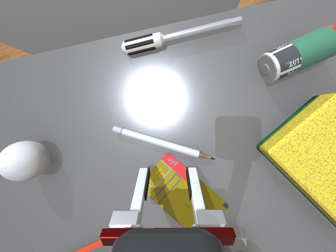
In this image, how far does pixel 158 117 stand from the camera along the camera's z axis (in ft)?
0.529

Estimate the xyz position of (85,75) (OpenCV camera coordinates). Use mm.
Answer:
(-93, -57, 169)

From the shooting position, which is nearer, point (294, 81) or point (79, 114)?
point (294, 81)

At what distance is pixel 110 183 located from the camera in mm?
175

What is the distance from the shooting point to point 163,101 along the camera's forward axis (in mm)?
159

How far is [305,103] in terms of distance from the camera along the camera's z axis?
0.457ft

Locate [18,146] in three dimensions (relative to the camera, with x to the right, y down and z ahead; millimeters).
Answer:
(-152, 21, 151)

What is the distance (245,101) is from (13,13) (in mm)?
701

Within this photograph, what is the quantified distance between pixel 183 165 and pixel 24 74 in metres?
0.220

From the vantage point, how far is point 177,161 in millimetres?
161

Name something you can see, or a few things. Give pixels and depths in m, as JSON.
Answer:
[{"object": "battery", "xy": [298, 54], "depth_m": 0.116}, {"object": "pen", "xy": [160, 143], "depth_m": 0.155}, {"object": "ball", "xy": [24, 161], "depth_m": 0.147}, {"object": "screwdriver", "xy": [160, 39], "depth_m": 0.142}, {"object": "card", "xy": [176, 191], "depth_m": 0.164}]

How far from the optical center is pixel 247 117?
0.149 meters

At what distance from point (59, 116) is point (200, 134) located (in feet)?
0.544

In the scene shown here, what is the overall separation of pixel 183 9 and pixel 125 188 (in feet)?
2.334

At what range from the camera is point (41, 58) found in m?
0.175

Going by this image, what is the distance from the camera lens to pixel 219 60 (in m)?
0.148

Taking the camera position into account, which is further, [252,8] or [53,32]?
[53,32]
